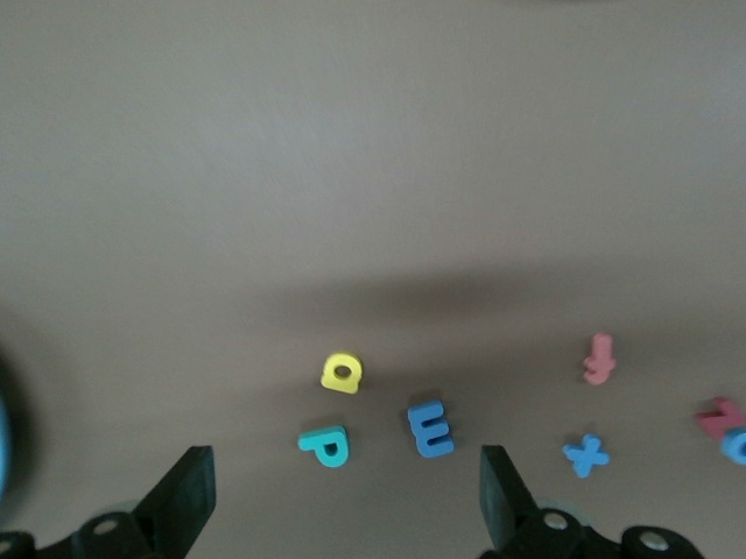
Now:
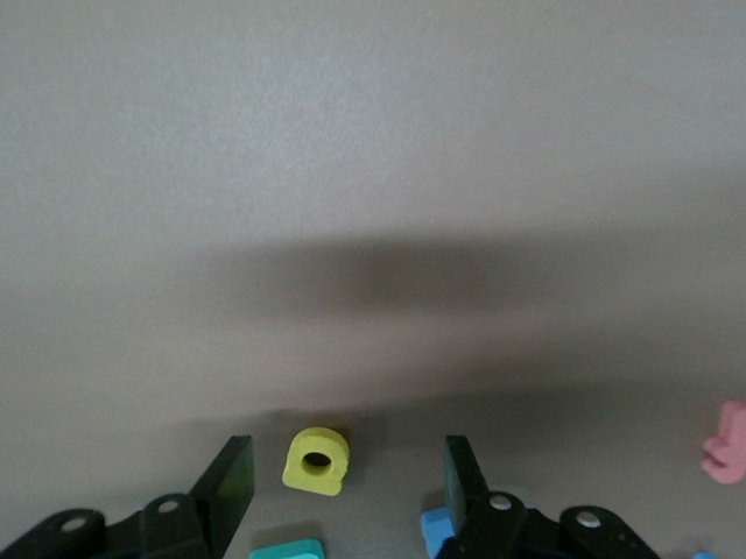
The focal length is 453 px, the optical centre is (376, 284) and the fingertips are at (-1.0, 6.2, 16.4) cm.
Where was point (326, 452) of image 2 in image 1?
[349, 365]
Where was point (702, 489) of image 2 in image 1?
[584, 391]
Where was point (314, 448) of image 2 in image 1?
[341, 362]
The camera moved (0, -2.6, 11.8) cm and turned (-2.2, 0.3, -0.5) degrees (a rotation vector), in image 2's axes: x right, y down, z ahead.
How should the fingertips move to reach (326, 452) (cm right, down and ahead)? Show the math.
Match in image 1: (349, 365)
Lens distortion: small
Corrected for the turn = (349, 365) rotated by (2.2, -0.3, 0.5) degrees = (346, 347)
Disparity in y = 347 - 452 = -105 px
Pixels from centre = 347 - 284 = 63 px
Depth = (focal length · move down - pixels from centre · move ahead) / disparity = (453 · (-2.6) - 63 · 11.8) / (-105) = (-1177.8 - 743.4) / (-105) = -1921.2 / (-105) = 18.3 cm
Right of the camera = (x - centre x) · depth / focal length = (326 - 376) · 18.3 / 453 = -2.0 cm
Down from the camera = (y - centre y) · depth / focal length = (452 - 284) · 18.3 / 453 = 6.8 cm
From the fingertips = (right, down, depth) - fingertips = (-2.0, 6.8, 18.3) - (-1.0, 6.2, 16.4) = (-1.0, 0.6, 1.9) cm
Would the fingertips close on that exact spot? no
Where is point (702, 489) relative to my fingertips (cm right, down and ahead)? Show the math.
Match in image 1: (584, 391)
Lens distortion: small
Corrected for the turn = (584, 391) rotated by (2.2, -0.3, 0.5) degrees = (579, 374)
Disparity in x = 579 - 702 = -123 px
Pixels from centre = 579 - 376 = 203 px
Depth = (focal length · move right - pixels from centre · move ahead) / disparity = (453 · 0 - 203 · 11.8) / (-123) = (0 - 2395.4) / (-123) = -2395.4 / (-123) = 19.5 cm
Right of the camera ≈ 14.2 cm
Down from the camera ≈ 8.9 cm
From the fingertips = (right, down, depth) - fingertips = (14.2, 8.9, 19.5) - (-1.0, 6.2, 16.4) = (15.2, 2.7, 3.1) cm
Would the fingertips close on that exact spot? no
